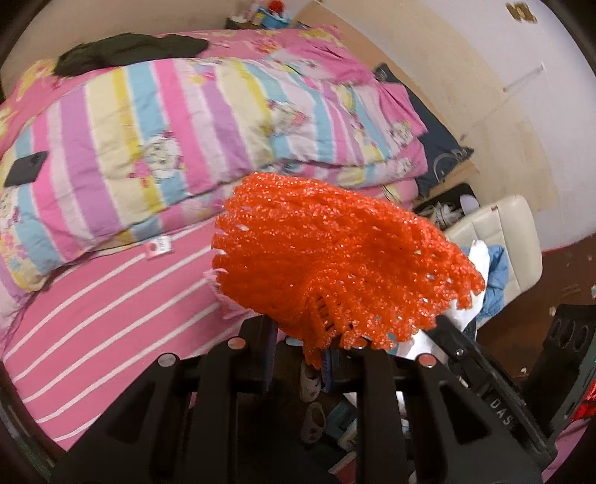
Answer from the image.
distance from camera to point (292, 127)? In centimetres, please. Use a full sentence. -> Seen from the camera, point (292, 127) lies at a depth of 55.8 centimetres.
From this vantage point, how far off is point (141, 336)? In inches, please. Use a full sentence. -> Point (141, 336) lies at roughly 15.5 inches from the camera.
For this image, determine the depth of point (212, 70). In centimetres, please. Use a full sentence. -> The estimated depth of point (212, 70) from the camera is 43.2 centimetres.
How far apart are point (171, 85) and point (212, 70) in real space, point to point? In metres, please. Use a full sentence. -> From point (171, 85) to point (212, 70) it is 0.124 metres.
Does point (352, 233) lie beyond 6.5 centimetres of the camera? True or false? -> true
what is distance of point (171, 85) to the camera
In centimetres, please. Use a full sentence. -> The z-distance from the camera to point (171, 85) is 36.9 centimetres.
